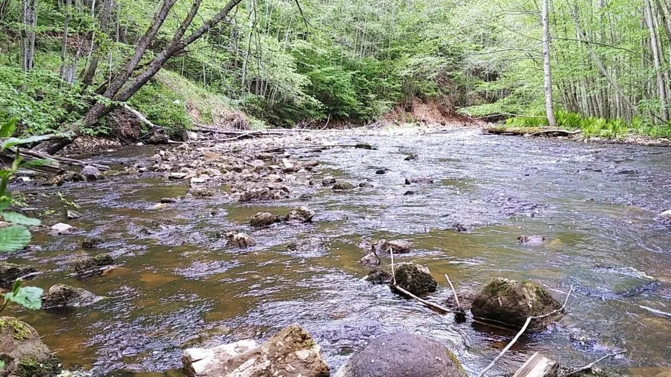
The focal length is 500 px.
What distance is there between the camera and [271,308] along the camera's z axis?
145 inches

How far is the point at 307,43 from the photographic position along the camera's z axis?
25.2m

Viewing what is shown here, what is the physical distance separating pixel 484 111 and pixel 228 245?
24166 mm

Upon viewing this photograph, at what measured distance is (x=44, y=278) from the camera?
4.35 meters

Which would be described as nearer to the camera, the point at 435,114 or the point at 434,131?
the point at 434,131

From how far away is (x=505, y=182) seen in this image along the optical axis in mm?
8947

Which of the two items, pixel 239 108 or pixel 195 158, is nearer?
pixel 195 158

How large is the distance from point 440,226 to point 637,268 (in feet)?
7.10

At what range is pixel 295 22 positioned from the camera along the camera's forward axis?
90.9 ft

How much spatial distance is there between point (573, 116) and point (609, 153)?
27.9 feet

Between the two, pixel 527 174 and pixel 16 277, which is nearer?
pixel 16 277

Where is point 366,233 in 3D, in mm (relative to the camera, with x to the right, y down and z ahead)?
(352, 508, 5687)

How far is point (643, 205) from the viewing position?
6.75 metres

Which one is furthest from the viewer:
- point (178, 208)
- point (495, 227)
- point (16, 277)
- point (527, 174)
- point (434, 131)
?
point (434, 131)

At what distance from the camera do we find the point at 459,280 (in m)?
4.16

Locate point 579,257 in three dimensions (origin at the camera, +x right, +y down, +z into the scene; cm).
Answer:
(231, 65, 468)

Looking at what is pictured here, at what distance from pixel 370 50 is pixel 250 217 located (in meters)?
31.7

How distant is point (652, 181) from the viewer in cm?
853

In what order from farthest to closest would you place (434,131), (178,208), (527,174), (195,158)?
1. (434,131)
2. (195,158)
3. (527,174)
4. (178,208)

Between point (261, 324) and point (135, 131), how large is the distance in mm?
13716

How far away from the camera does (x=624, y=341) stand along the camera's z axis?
3.06 metres

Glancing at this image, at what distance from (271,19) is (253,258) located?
23773mm

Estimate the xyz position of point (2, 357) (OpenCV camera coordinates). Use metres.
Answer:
(-1.71, 0.87, 2.64)
